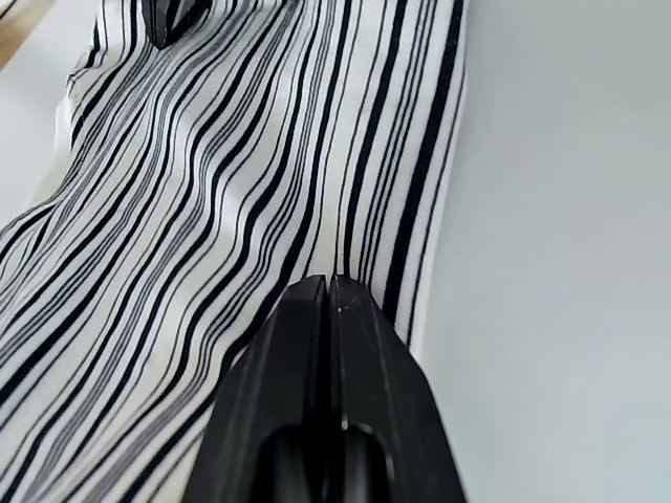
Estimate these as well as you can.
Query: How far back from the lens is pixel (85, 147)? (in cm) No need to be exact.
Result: Pixel (85, 147) sits 17 cm from the camera.
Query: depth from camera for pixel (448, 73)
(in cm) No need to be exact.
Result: Pixel (448, 73) has a depth from the camera of 10 cm.
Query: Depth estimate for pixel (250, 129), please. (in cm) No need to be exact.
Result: In camera coordinates, pixel (250, 129) has a depth of 13 cm.
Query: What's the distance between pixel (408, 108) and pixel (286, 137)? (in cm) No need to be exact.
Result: The actual distance between pixel (408, 108) and pixel (286, 137) is close to 5 cm.
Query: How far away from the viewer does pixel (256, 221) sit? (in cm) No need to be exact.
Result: Relative to the camera, pixel (256, 221) sits at a depth of 11 cm.
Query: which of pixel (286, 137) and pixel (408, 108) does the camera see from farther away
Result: Of the two, pixel (286, 137) and pixel (408, 108), the farther is pixel (286, 137).
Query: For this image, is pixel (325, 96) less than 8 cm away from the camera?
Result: nope
